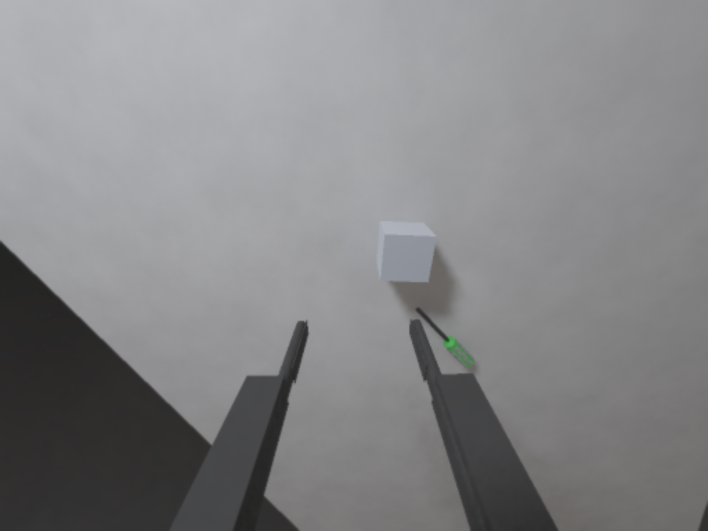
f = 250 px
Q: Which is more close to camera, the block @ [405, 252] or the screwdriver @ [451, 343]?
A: the block
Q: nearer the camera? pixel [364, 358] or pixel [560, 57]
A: pixel [560, 57]
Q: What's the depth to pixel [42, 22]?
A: 0.186 m
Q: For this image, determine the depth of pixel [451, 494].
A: 0.451 m
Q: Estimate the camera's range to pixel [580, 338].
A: 0.305 m
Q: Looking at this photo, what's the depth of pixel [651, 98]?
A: 0.204 m
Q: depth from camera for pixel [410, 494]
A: 0.452 m
